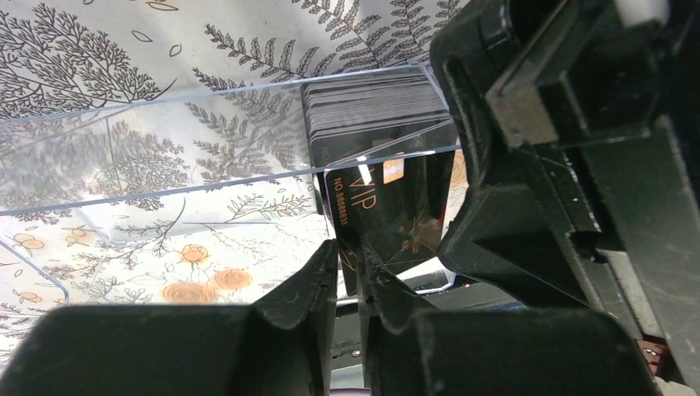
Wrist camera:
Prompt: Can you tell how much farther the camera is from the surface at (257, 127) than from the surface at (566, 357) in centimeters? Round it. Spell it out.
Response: Fourteen centimetres

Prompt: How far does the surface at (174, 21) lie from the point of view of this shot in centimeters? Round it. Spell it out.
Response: Thirteen centimetres

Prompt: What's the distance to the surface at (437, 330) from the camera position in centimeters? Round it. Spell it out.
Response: Three centimetres

